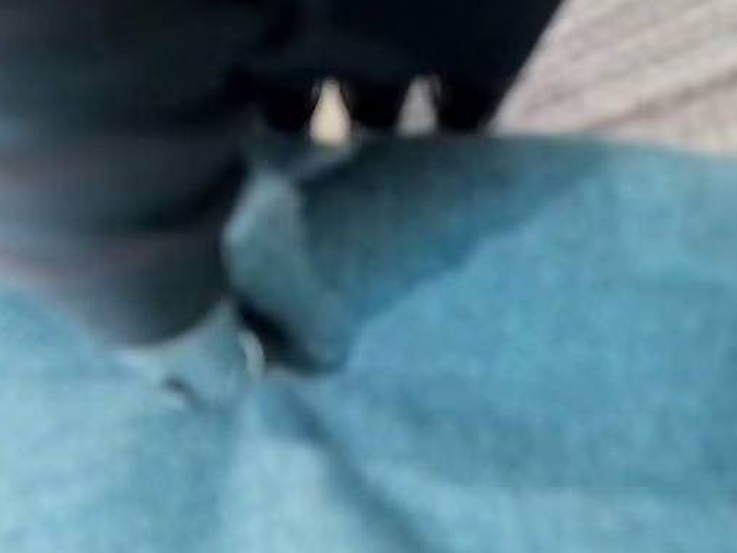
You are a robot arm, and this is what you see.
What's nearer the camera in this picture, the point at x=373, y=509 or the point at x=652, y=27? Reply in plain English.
Should be the point at x=373, y=509.
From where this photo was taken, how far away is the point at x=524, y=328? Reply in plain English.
I'd say 106 mm.
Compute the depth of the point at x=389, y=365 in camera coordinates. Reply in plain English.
Looks like 111 mm.
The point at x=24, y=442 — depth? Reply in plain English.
Maybe 115 mm.
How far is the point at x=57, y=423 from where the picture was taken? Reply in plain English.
Looks like 118 mm.
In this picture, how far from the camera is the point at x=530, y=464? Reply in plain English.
I'd say 101 mm.
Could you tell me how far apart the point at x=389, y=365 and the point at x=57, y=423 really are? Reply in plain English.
Around 91 mm.
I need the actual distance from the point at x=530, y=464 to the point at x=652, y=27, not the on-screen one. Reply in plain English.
approx 279 mm
